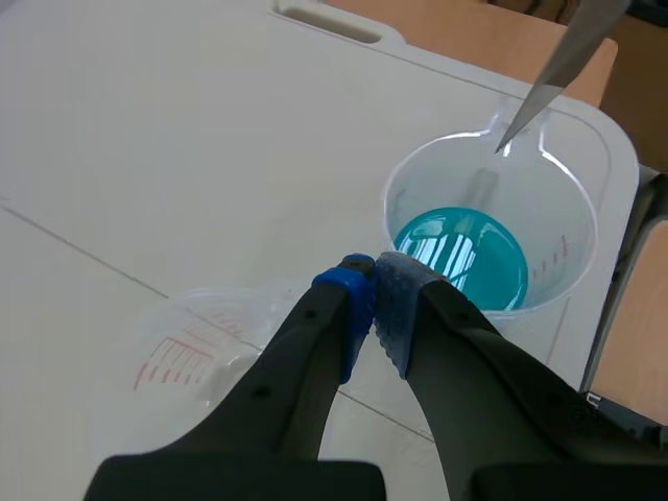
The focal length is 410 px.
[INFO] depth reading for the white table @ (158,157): 12 inches
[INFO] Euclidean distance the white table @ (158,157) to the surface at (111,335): 5 inches
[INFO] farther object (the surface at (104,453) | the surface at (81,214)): The surface at (81,214)
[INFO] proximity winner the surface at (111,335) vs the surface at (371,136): The surface at (111,335)
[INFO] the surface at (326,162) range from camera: 12 inches
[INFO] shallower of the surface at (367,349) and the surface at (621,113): The surface at (367,349)
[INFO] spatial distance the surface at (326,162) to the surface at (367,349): 6 inches
